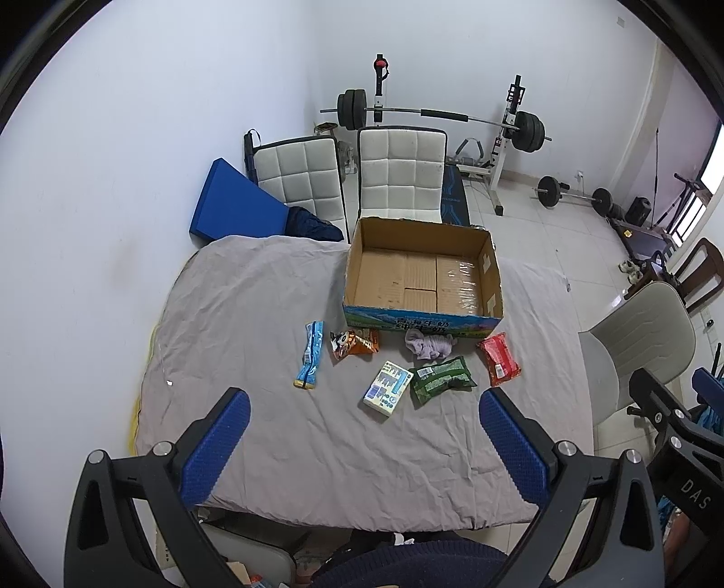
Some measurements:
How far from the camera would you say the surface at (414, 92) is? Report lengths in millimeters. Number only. 1554
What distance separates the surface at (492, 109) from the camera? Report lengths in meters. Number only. 1.559
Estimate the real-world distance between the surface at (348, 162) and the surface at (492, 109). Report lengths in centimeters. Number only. 129.1
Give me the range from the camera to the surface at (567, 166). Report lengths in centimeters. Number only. 181.9
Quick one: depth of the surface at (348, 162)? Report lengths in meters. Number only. 2.094
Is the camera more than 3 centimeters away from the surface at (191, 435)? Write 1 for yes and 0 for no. 1
